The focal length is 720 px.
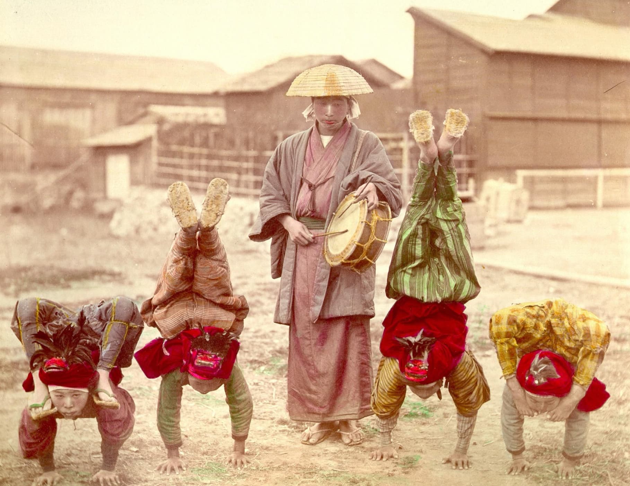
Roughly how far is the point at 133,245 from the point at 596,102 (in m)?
7.46

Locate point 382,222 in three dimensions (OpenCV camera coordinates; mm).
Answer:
(384, -117, 4109)

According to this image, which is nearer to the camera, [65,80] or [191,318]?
[191,318]

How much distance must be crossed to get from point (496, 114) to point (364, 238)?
7016mm

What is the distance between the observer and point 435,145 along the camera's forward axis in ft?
12.8

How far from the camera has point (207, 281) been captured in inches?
158

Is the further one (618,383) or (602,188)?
(602,188)

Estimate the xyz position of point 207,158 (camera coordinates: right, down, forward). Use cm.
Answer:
(-177, -139, 1185)

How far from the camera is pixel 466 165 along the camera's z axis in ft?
35.6

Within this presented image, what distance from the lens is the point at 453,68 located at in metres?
10.2

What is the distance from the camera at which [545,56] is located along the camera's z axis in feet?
31.7

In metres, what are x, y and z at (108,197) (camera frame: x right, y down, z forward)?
(-3.69, -0.81, 12.95)

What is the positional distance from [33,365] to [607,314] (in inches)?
236

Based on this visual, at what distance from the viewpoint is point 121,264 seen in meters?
10.9

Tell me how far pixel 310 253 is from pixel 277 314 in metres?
0.47

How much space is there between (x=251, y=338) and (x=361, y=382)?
2.53 metres

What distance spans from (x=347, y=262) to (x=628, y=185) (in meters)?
7.31

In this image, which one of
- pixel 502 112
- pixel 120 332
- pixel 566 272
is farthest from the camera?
pixel 502 112

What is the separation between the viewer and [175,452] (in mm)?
4234

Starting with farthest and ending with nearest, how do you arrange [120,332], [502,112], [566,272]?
[502,112] > [566,272] > [120,332]

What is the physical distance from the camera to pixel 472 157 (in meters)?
10.7

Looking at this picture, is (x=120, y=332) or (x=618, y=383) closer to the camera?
(x=120, y=332)

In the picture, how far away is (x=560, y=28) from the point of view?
354 inches
